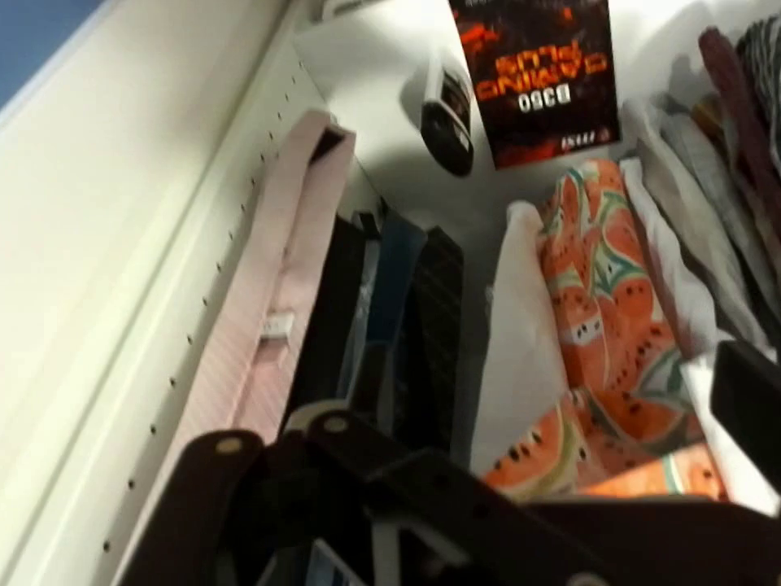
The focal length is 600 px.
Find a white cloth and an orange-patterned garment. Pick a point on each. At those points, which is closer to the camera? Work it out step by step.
White cloth: pixel (522, 377), depth ≈ 41.4 cm
Orange-patterned garment: pixel (599, 446), depth ≈ 30.4 cm
Depths: 30.4 < 41.4
Closer to the camera: orange-patterned garment
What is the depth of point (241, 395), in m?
0.30
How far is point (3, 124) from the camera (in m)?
0.31
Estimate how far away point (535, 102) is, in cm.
62.2
